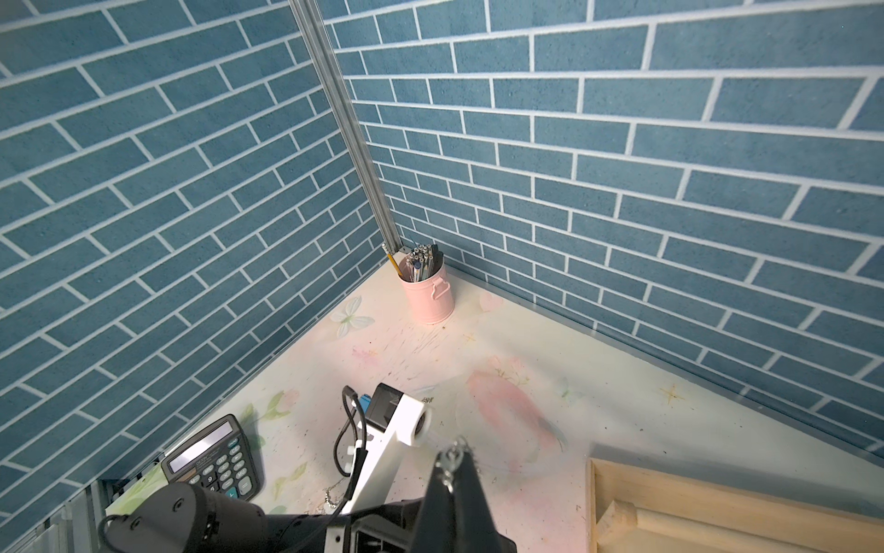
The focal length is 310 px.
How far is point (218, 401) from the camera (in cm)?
67.2
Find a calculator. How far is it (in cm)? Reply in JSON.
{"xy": [210, 461], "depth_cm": 51.1}
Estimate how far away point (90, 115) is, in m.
0.419
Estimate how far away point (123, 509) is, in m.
0.517
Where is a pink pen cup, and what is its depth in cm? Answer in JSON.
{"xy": [428, 294], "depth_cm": 59.0}
